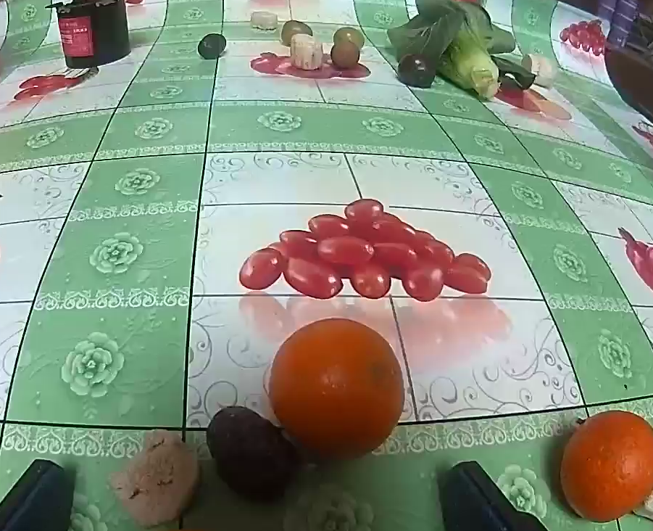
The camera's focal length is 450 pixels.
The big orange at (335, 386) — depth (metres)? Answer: 0.094 meters.
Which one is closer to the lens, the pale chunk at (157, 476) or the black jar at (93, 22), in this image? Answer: The pale chunk.
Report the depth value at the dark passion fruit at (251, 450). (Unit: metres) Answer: 0.095 meters.
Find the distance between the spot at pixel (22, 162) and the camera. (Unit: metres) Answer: 0.195 meters.
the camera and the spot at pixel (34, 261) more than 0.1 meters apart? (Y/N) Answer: Y.
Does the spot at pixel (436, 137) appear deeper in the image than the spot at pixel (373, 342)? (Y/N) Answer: Y.
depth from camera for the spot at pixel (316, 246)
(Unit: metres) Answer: 0.165 meters.
